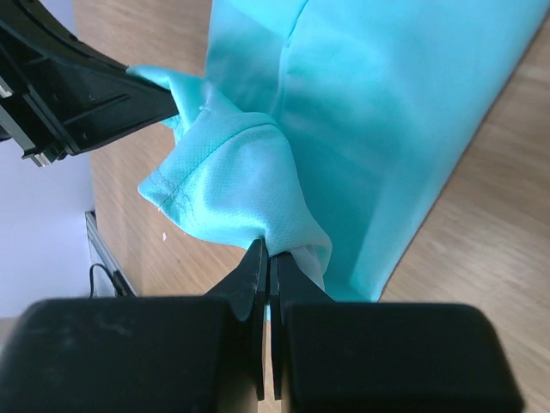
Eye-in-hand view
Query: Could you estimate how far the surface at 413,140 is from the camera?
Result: From the lens, the surface at 413,140 is about 16.9 centimetres away.
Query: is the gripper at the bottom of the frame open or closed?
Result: Closed, or very nearly
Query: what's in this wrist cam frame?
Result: A black gripper is pinching a turquoise piece of fabric over a wood-grain surface, with another black gripper holding the fabric at the upper left.
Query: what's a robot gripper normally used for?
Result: It's used to grasp and hold objects so a robot can move them.
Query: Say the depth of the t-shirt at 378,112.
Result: Along the camera's viewing axis, the t-shirt at 378,112 is 17.8 centimetres out.
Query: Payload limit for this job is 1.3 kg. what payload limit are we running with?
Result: The payload limit is 1.3 kg.
